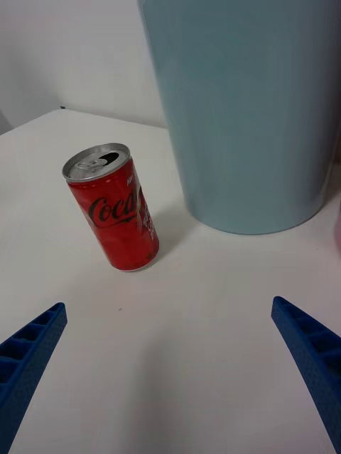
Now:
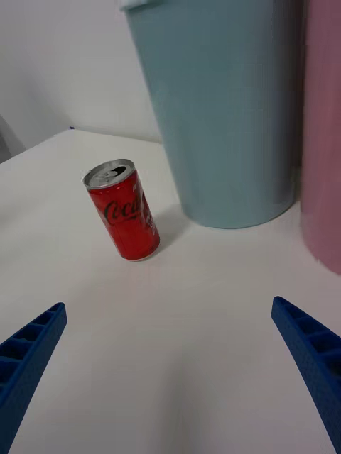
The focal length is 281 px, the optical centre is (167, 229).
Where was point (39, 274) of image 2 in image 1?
[11, 281]
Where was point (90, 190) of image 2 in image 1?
[71, 183]
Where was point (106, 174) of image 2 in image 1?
[93, 163]
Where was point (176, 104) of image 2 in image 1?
[189, 70]
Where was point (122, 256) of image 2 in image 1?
[114, 266]
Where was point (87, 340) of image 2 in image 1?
[63, 379]
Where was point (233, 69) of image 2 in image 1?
[275, 16]
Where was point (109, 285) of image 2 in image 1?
[94, 302]
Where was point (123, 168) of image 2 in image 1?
[116, 155]
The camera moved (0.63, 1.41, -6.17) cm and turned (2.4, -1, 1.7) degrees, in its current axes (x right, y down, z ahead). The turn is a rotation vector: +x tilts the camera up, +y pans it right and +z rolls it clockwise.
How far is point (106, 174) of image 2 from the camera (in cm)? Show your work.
In image 1: (93, 163)
Lens distortion: small
Without the rotation = (93, 163) rotated by (-2.4, 1, -1.7) degrees = (97, 178)
Disparity in x = 97 - 106 = -9 px, too small to triangulate
Estimated depth ≈ 27.6 cm
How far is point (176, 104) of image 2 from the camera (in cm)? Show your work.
In image 1: (189, 70)
Lens distortion: small
Without the rotation = (189, 70) rotated by (-2.4, 1, -1.7) degrees = (189, 84)
Disparity in y = 84 - 104 = -20 px
Pixels from centre = 84 - 229 = -145 px
Depth = (focal length × move down - pixels from centre × move ahead) / disparity = (281 × 1.41 - (-145) × (-6.17)) / (-20) = (396.21 - 894.65) / (-20) = -498.44 / (-20) = 24.9 cm
